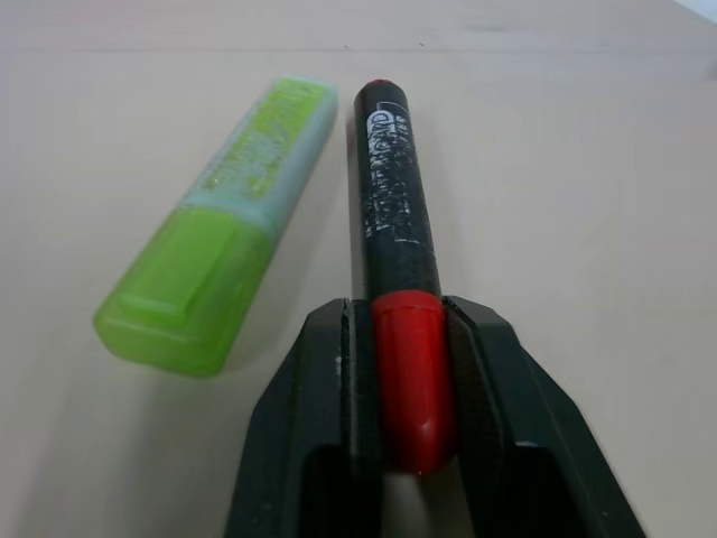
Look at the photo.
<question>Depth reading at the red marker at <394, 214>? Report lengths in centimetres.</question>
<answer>10.7 cm</answer>
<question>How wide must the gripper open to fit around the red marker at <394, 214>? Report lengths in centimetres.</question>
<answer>1.5 cm</answer>
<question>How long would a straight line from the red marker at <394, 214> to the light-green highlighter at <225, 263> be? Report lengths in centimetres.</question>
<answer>4.1 cm</answer>
